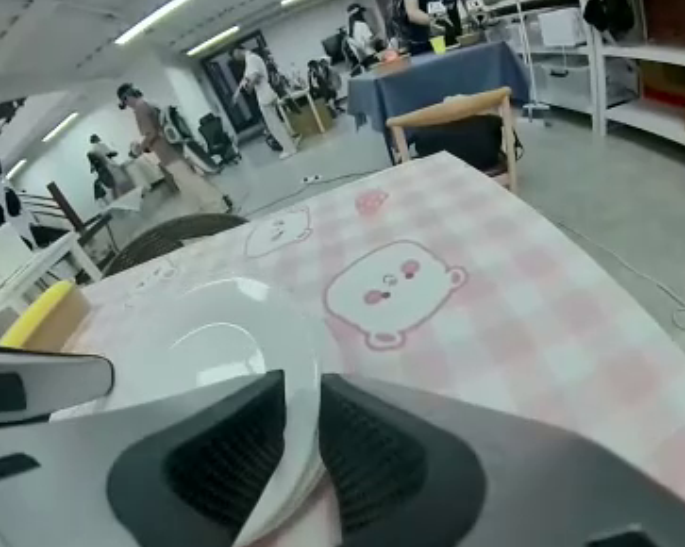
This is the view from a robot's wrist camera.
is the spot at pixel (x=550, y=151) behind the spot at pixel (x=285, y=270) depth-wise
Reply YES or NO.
YES.

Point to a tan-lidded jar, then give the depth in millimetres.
Not in frame.

